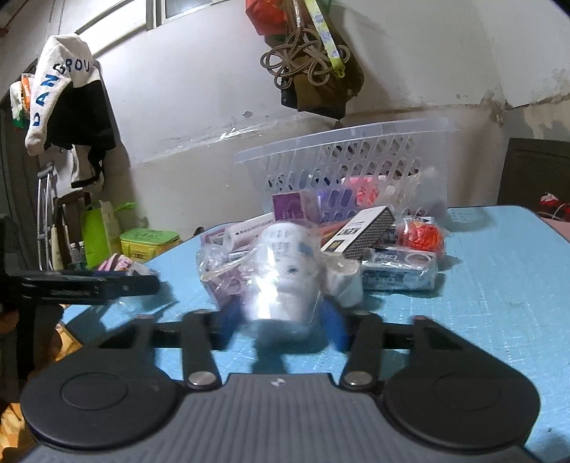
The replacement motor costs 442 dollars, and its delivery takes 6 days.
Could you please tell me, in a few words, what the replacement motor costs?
It costs 442 dollars.
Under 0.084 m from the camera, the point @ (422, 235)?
nope
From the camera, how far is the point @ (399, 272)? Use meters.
0.176 m
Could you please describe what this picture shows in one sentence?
A dark gripper is in front of a blue-topped table with a pile of small packages and other items, a white plastic basket behind them, and a pale wall with things hanging in the background.
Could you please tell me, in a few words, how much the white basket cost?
Sorry, the photo can't tell me.
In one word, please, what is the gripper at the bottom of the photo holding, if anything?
Unclear
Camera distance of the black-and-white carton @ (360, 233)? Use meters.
0.185 m
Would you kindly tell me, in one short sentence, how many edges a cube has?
A cube has twelve edges.
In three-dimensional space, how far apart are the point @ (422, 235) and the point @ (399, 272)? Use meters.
0.042 m
